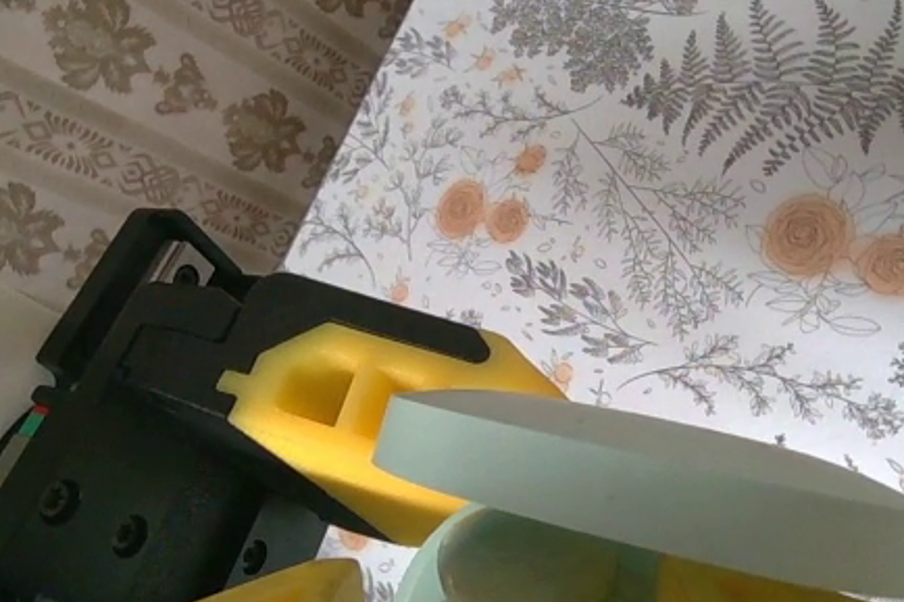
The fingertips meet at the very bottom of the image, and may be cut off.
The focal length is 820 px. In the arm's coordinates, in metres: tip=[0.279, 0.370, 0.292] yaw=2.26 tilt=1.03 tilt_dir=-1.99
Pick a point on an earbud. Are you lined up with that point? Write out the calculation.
Earbud: pixel (519, 575)
Spot straight below the gripper: (515, 593)
Gap right in the image ≈ -0.001 m
Gap up in the image ≈ 0.002 m
Image right, in the arm's axes = (cos(yaw), sin(yaw)) = (cos(2.26), sin(2.26)) = (-0.636, 0.772)
Image up, in the arm's axes = (-sin(yaw), cos(yaw)) = (-0.772, -0.636)
Move = gap right × image right + gap up × image up = -0.001 × (-0.636, 0.772) + 0.002 × (-0.772, -0.636) = (-0.001, -0.002) m
New position = tip + move = (0.279, 0.370) + (-0.001, -0.002) = (0.278, 0.368) m
Length of the move = √((-0.001)² + (-0.002)²) = 0.002 m
Lined up (within 0.02 m)? 0.002 < 0.02, so yes
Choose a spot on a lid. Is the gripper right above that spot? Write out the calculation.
Lid: pixel (663, 486)
Spot straight below the gripper: (515, 593)
Gap right in the image ≈ 0.028 m
Gap up in the image ≈ 0.006 m
Image right, in the arm's axes = (cos(yaw), sin(yaw)) = (cos(2.26), sin(2.26)) = (-0.636, 0.772)
Image up, in the arm's axes = (-sin(yaw), cos(yaw)) = (-0.772, -0.636)
Move = gap right × image right + gap up × image up = 0.028 × (-0.636, 0.772) + 0.006 × (-0.772, -0.636) = (-0.022, 0.018) m
New position = tip + move = (0.279, 0.370) + (-0.022, 0.018) = (0.257, 0.388) m
Length of the move = √((-0.022)² + 0.018²) = 0.028 m
Lined up (within 0.02 m)? 0.028 ≥ 0.02, so no
